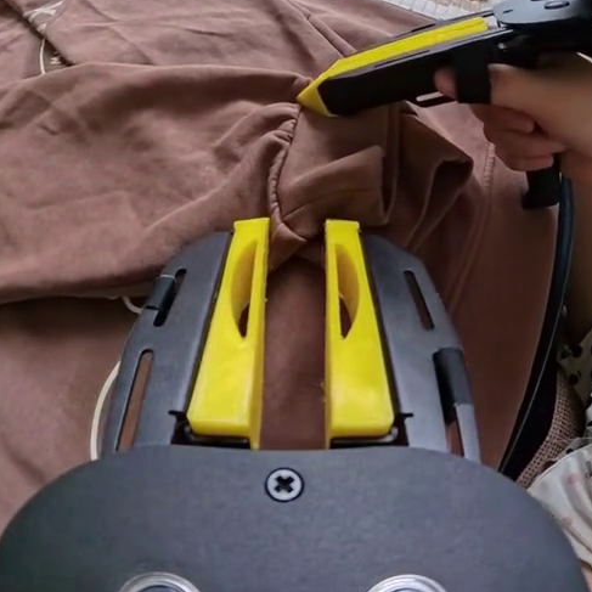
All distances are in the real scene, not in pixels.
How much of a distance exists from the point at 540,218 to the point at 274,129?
0.270m

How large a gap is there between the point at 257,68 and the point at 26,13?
0.533 m

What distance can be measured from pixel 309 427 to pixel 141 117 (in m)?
0.323

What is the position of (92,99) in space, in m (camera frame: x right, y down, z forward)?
(-0.225, -0.203, 0.290)

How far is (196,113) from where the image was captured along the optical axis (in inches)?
11.75

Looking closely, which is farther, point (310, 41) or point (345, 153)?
point (310, 41)

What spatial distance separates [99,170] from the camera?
282mm

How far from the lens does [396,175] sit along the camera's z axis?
265 millimetres

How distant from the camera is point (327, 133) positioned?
25.8cm

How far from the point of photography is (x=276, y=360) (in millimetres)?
252

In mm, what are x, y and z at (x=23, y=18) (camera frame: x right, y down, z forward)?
(-525, -481, 366)

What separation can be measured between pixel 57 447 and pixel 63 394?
0.145ft

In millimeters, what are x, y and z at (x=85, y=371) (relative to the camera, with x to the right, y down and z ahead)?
(-166, 67, 245)

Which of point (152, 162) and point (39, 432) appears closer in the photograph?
point (39, 432)

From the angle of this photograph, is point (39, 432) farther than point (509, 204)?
No

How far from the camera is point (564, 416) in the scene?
0.453 metres

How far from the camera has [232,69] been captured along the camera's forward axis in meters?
0.298

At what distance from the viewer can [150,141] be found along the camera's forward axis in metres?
0.289

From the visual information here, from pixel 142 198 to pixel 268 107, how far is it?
143mm

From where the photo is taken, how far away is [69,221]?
0.872ft

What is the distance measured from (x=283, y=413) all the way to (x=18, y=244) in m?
0.278
